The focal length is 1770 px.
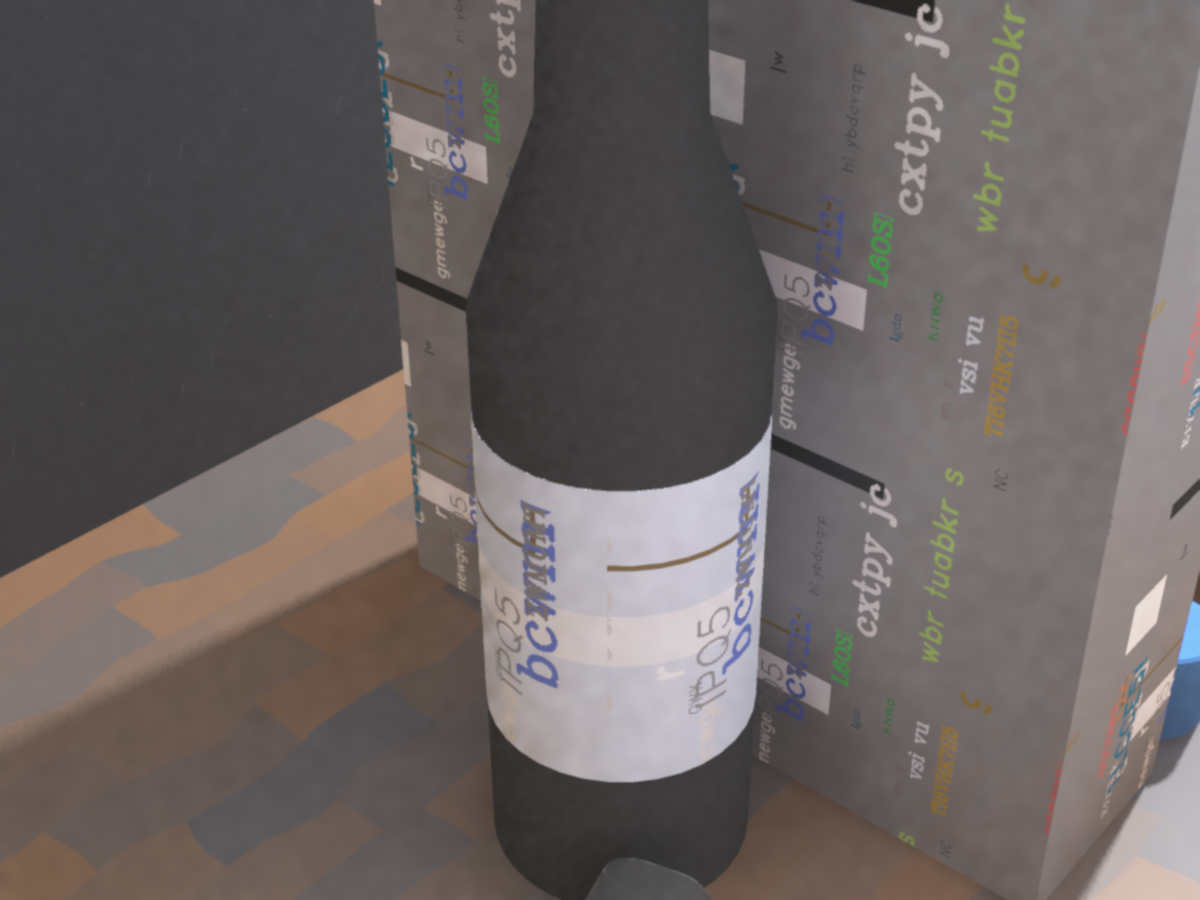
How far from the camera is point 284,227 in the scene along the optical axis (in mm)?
521

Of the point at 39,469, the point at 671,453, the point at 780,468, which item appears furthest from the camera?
the point at 39,469

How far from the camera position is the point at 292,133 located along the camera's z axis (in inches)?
20.05

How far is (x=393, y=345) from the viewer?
0.576m

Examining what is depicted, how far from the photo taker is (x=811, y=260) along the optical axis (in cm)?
35.0

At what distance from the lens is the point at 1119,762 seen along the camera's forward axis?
40.0cm

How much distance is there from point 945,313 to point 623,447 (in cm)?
6.7

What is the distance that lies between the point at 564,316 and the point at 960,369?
0.079 meters

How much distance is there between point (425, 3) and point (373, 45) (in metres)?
0.132

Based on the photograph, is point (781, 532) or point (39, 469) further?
point (39, 469)

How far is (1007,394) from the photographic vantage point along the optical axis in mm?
333

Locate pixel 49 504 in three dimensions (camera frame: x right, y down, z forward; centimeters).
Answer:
(-15.5, 1.5, 49.6)

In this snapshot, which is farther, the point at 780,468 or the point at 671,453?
the point at 780,468

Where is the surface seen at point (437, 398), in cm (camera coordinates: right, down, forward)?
(-4.2, -1.3, 45.5)

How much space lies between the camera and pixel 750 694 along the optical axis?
15.06 inches

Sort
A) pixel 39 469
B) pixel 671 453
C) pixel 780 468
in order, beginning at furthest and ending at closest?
pixel 39 469 → pixel 780 468 → pixel 671 453

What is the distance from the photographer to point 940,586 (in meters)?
0.366

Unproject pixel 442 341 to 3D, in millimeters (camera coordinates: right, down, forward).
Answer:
(-39, -27, 443)

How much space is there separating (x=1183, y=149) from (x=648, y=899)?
0.180 metres

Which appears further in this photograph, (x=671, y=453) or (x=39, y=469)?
(x=39, y=469)

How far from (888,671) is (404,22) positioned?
181 mm

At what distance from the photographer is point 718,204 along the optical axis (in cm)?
31.6
